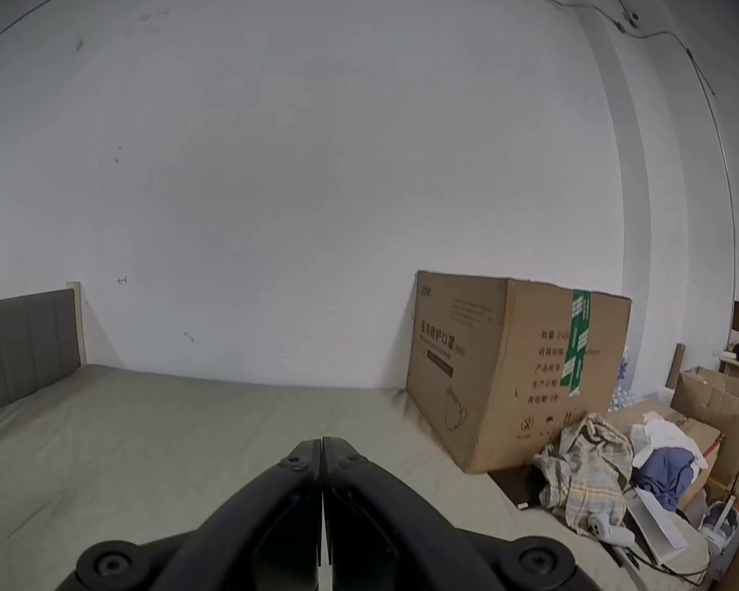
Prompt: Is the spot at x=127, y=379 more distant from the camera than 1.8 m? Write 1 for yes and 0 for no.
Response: 0

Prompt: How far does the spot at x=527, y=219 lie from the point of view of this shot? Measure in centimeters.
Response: 126.7 cm

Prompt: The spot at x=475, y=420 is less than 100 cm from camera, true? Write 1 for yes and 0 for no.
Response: 1

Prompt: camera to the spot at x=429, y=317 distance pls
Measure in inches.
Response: 42.3 in

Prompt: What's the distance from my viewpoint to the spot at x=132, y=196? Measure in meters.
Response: 0.961 m

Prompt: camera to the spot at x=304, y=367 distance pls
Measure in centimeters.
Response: 116.7 cm

